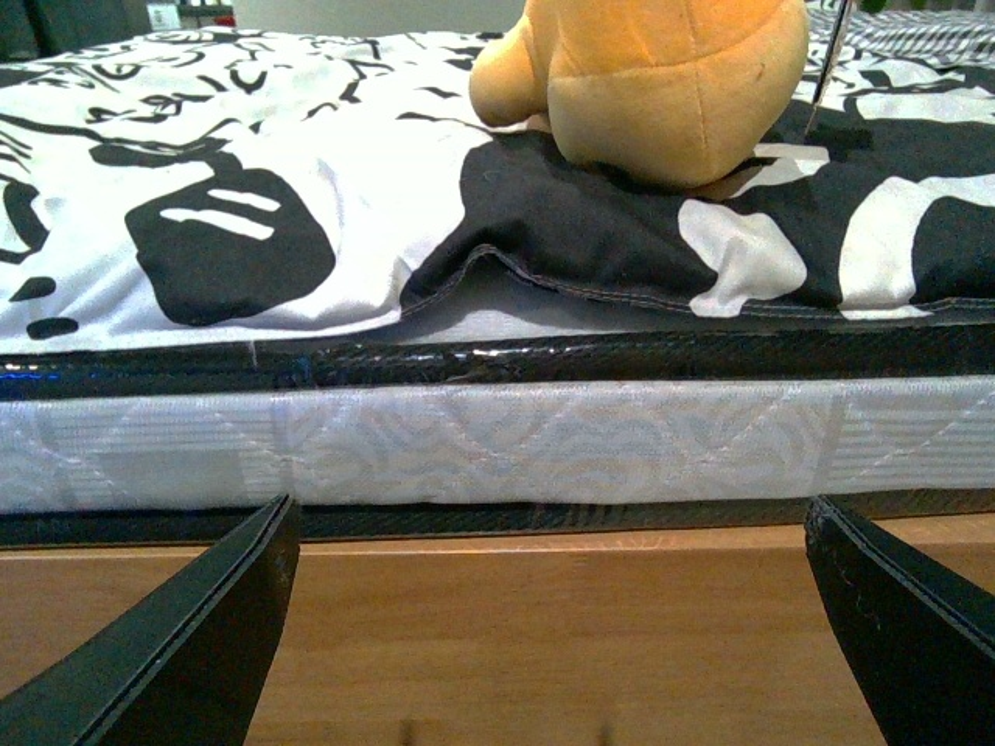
Q: How far forward is the wood rail, measured from the fingertips along where the gripper points?
A: 100 millimetres
Q: Tell me the distance from the camera to the mattress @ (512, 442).
A: 237 millimetres
Q: So is the plush left of the fingers, or right of them?
A: right
Q: Compute the distance along the gripper's forward axis from the finger tips to the plush.
A: 161 millimetres
Q: lateral offset of the mattress from the end effector's fingertips.
A: left by 3 millimetres
